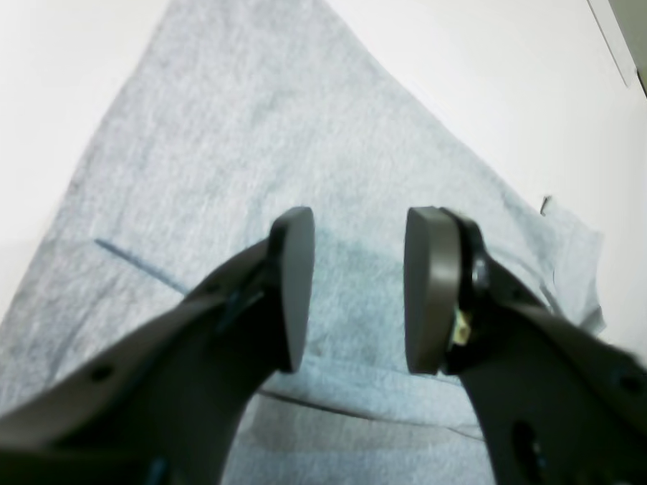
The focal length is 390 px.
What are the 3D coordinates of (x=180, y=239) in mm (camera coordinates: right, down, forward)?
(-74, -1, 215)

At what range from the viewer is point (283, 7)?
244 millimetres

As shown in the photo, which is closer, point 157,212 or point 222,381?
point 222,381

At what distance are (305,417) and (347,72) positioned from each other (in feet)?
0.761

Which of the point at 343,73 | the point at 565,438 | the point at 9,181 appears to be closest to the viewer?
the point at 565,438

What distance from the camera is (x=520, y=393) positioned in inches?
2.78

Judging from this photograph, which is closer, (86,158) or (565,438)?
(565,438)

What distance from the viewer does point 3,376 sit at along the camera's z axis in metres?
0.180

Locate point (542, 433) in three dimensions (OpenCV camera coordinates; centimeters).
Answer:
(3.9, 3.4, 6.4)

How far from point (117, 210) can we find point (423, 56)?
0.813 ft

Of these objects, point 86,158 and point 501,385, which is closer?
point 501,385

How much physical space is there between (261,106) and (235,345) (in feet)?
0.607

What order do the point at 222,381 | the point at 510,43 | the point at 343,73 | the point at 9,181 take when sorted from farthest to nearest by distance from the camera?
the point at 510,43, the point at 343,73, the point at 9,181, the point at 222,381

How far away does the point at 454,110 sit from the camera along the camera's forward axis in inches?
12.94

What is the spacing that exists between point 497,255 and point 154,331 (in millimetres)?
353

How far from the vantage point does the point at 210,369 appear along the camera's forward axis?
7.7cm

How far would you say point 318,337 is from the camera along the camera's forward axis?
260 millimetres

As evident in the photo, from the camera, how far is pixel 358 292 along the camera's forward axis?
0.905 ft

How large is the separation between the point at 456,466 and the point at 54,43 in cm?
39.7

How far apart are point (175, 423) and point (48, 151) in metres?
0.168

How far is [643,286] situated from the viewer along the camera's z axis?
0.590 m

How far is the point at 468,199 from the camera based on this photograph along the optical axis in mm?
341

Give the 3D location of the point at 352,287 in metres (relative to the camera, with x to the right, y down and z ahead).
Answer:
(0.021, 0.032, 0.274)
